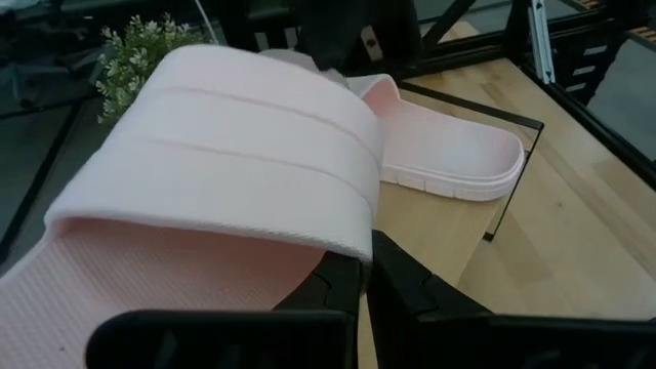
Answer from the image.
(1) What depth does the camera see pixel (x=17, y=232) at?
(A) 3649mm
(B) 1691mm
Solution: B
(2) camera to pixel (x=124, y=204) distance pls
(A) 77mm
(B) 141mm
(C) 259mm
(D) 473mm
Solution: A
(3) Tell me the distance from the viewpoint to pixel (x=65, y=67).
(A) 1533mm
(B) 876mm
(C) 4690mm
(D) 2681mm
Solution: D
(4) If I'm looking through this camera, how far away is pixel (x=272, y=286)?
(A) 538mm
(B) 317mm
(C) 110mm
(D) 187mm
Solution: C
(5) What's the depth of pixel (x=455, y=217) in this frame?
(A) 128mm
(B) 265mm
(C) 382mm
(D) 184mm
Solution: B
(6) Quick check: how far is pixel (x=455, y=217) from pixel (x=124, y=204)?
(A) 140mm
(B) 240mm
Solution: B
